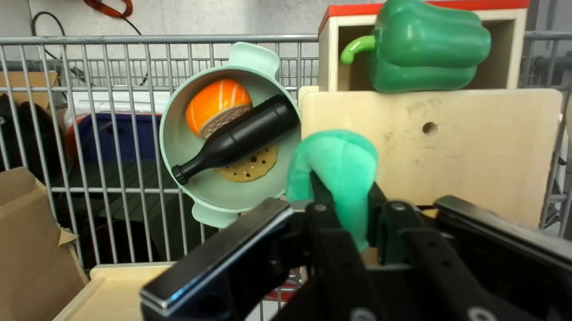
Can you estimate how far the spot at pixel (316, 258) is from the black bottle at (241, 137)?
I'd say 17.3 cm.
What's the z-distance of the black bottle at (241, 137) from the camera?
Roughly 25.9 cm from the viewpoint.
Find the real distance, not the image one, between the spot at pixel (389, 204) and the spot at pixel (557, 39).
approx 26.9 cm
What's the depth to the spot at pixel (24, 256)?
Its depth is about 30.3 cm.
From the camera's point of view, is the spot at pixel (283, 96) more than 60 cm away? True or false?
False.
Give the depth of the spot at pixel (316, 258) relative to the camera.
9.9 cm.
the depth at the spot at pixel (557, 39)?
Close to 27.6 cm.
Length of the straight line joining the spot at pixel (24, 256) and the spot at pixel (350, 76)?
It's about 33.0 cm.
